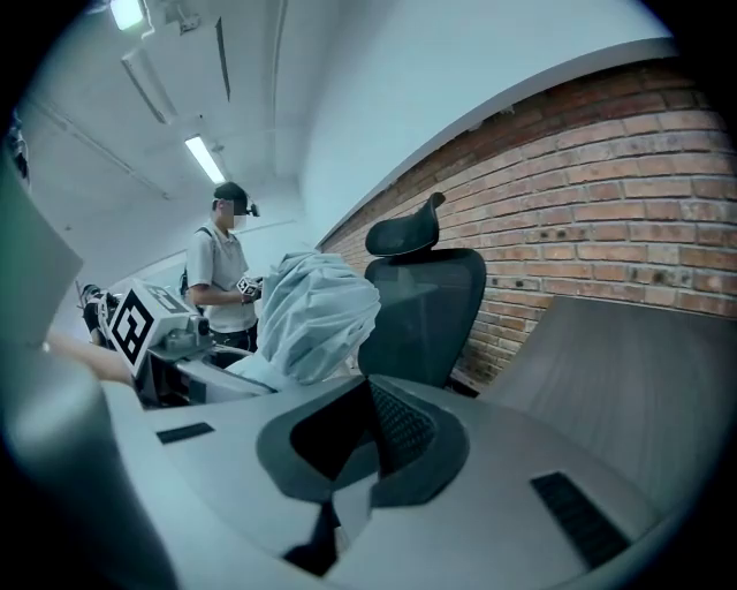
nearest to cam (pixel (485, 342)|pixel (256, 160)): Pixel (485, 342).
pixel (379, 145) to pixel (527, 310) dist: 114.8 centimetres.
foreground pick, pixel (447, 279) vs pixel (276, 228): Pixel (447, 279).
more remote of pixel (379, 145) and pixel (527, 310): Pixel (379, 145).
depth of pixel (498, 207): 56.0 centimetres.
